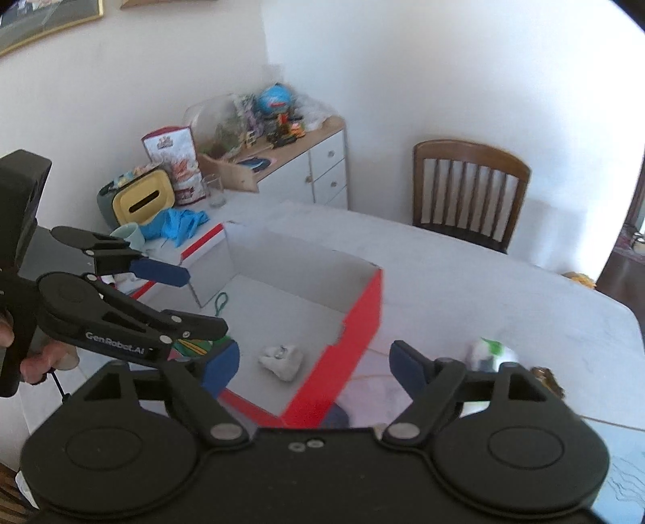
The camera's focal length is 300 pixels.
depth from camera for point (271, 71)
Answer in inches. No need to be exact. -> 44 in
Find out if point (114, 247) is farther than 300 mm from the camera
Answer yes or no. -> no
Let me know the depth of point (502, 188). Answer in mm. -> 924 mm
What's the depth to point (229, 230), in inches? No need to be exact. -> 19 in
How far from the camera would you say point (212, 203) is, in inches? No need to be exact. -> 29 in
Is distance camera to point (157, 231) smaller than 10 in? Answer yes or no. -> no
